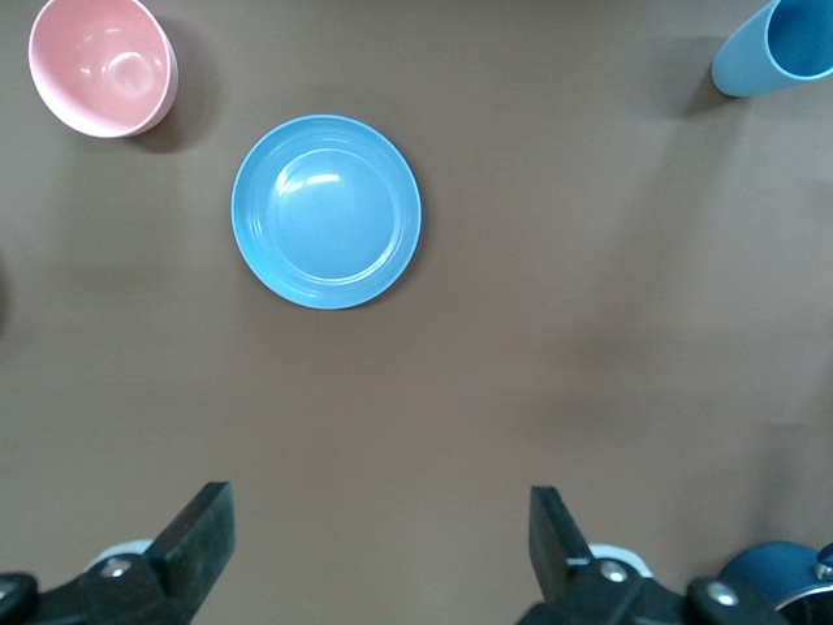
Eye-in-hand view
The blue plate @ (326, 195) width? -> Width-wise, the blue plate @ (326, 195) comes in at 199 millimetres.
